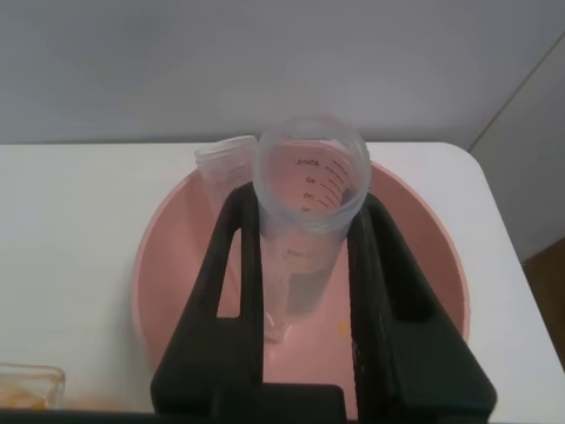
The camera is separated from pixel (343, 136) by 0.11 meters.
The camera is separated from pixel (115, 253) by 0.24 meters.
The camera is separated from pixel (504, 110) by 0.31 meters.
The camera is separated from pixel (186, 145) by 0.29 meters.
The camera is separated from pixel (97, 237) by 0.25 meters.
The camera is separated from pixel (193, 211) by 0.20 meters.
